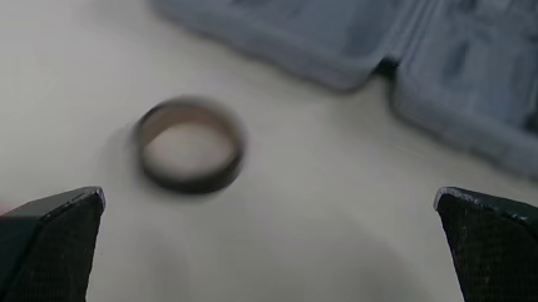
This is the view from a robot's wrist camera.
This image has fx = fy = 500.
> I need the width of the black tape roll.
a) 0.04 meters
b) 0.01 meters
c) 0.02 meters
a
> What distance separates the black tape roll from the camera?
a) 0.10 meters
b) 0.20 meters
b
